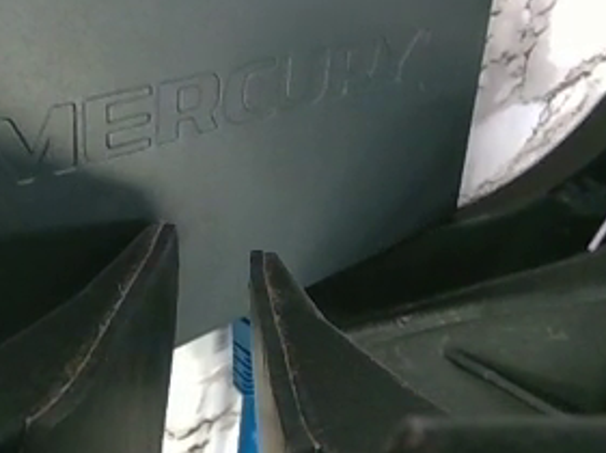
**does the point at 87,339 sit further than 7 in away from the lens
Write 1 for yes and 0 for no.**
0

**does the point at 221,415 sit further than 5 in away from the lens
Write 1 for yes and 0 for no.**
1

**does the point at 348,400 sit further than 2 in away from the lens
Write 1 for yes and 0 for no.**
1

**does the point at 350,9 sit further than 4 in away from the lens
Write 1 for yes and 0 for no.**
1

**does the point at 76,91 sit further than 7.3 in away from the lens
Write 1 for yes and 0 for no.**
0

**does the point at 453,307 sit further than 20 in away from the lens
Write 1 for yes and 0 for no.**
0

